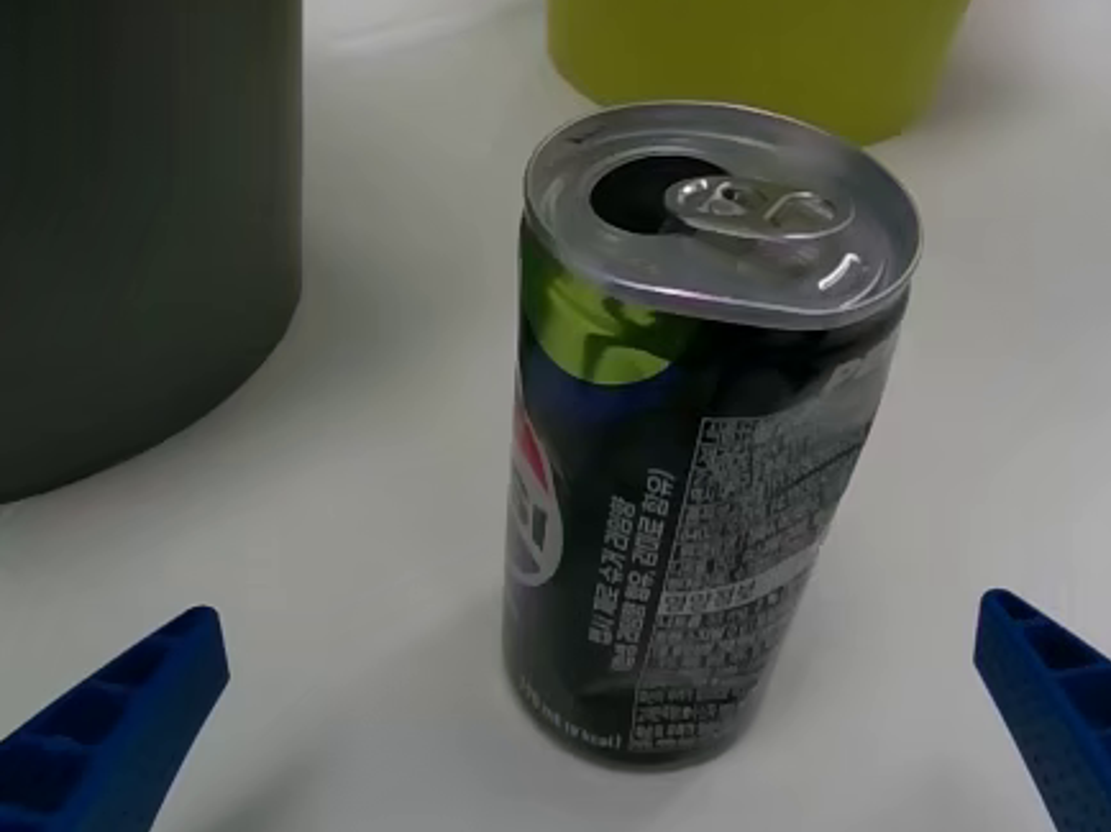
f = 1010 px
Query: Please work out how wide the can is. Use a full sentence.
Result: The can is approximately 0.049 meters in width.
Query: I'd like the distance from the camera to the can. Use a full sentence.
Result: The camera depth at the can is 0.123 meters.
